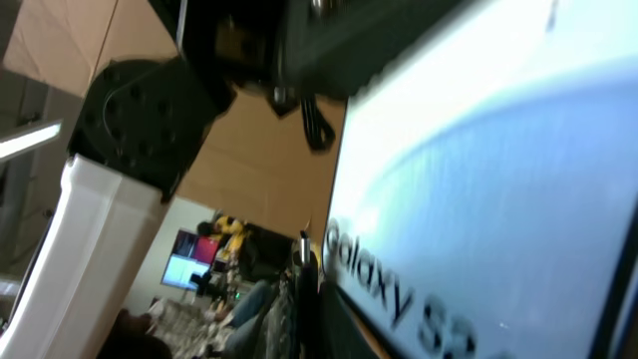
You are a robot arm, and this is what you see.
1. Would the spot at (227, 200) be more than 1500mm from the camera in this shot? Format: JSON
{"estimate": false}
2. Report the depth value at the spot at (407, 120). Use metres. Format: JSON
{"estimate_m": 0.07}
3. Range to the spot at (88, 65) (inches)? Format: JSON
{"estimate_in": 26}
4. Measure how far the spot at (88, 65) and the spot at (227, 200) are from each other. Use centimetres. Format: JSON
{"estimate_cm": 42}
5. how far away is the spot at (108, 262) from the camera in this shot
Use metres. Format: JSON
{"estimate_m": 0.20}
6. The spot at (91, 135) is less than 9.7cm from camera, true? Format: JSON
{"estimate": false}
